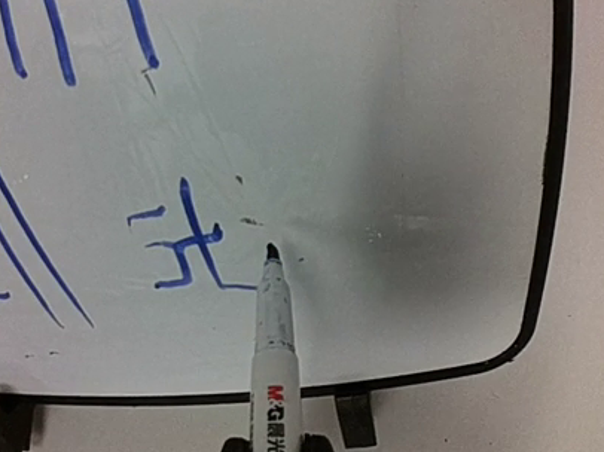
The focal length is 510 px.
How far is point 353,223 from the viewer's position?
0.476 ft

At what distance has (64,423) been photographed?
21.5cm

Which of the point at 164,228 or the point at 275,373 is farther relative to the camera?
the point at 164,228

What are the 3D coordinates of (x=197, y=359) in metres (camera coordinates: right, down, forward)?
(-0.037, 0.048, 0.176)

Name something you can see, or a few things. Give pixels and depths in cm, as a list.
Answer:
- whiteboard [409, 63]: 11.9 cm
- marker [272, 345]: 10.6 cm

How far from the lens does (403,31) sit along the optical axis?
0.377 feet

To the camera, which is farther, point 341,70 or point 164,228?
point 164,228

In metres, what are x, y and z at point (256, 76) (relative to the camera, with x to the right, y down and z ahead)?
(-0.011, -0.036, 0.121)

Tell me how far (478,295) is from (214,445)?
129 millimetres

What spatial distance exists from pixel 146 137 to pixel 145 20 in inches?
1.24

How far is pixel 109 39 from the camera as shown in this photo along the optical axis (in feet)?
0.373

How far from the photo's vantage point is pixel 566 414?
20.3 centimetres

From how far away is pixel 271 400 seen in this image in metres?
0.095

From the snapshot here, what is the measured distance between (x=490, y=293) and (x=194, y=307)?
9.7 cm

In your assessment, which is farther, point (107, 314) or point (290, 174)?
point (107, 314)

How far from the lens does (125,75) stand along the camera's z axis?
11.9cm

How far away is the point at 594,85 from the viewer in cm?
28.8

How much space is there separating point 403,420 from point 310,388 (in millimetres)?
52
